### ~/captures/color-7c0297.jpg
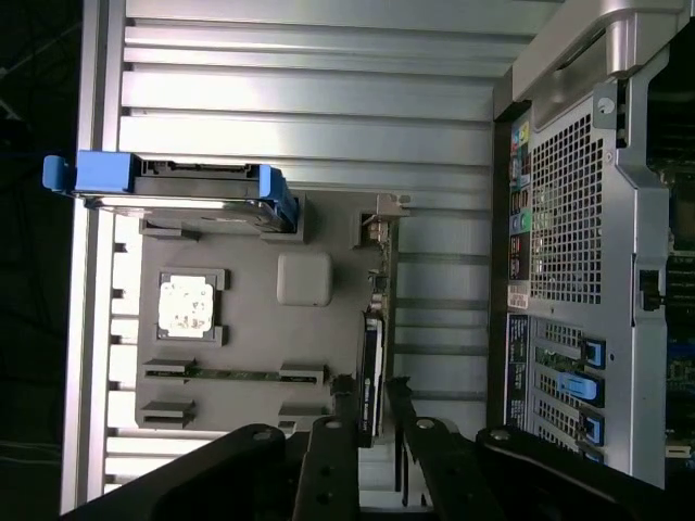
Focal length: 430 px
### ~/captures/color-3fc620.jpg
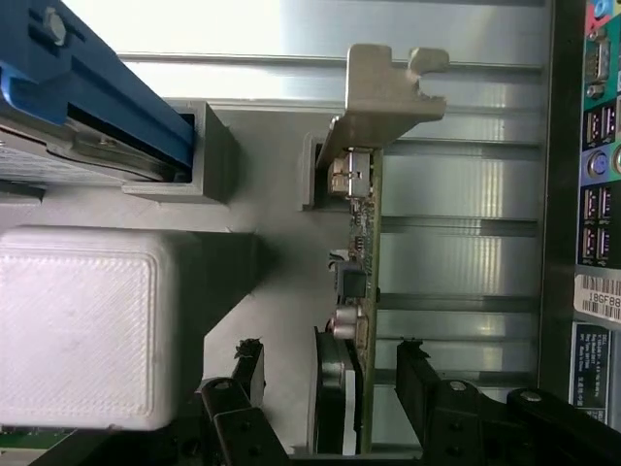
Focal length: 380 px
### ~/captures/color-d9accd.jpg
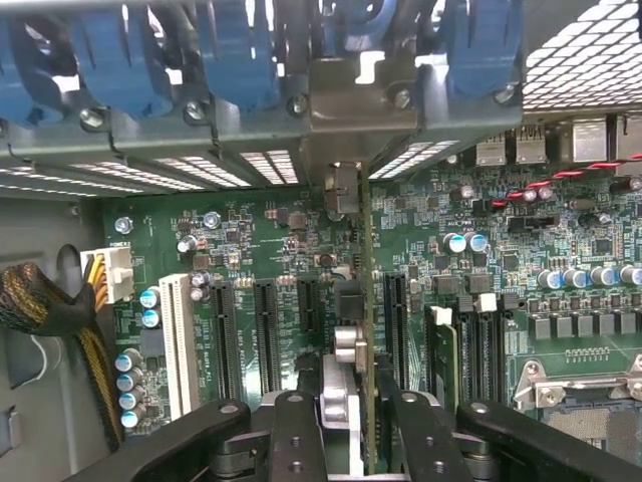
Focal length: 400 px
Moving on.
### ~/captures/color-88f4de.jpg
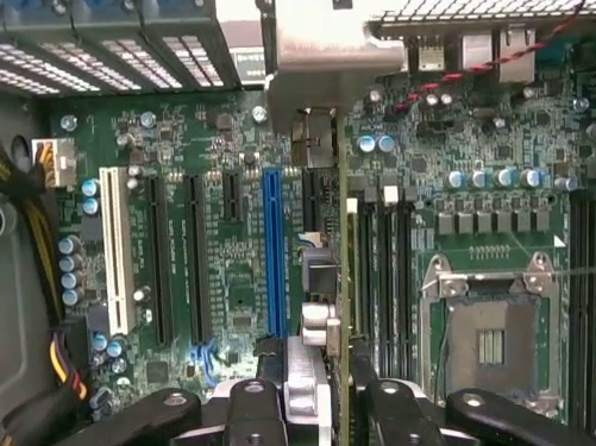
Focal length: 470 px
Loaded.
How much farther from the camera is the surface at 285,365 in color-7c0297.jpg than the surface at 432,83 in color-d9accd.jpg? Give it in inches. 10.9 inches
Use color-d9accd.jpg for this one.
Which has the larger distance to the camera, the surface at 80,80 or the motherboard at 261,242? the motherboard at 261,242
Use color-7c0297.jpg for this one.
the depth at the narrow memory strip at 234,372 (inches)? 13.7 inches
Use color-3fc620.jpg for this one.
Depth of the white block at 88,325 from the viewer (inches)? 2.0 inches
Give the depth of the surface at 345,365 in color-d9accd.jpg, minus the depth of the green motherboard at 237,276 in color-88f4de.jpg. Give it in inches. -4.6 inches
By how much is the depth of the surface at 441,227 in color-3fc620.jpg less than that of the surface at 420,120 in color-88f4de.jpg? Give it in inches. 2.0 inches
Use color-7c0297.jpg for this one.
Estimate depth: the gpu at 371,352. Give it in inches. 11.3 inches
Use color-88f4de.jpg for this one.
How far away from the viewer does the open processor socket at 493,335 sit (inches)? 10.1 inches
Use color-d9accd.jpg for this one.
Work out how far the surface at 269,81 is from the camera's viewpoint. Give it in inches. 2.7 inches
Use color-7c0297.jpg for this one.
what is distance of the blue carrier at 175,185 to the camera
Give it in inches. 8.5 inches
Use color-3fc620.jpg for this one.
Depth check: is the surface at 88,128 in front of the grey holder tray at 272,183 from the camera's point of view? yes
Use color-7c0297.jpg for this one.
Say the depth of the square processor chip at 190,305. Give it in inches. 13.5 inches
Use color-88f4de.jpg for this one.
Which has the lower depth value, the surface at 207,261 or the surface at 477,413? the surface at 477,413
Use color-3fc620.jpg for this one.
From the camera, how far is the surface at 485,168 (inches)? 7.6 inches
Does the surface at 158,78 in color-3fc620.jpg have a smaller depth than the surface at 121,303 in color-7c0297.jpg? yes
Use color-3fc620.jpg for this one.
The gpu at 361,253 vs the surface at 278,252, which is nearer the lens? the gpu at 361,253
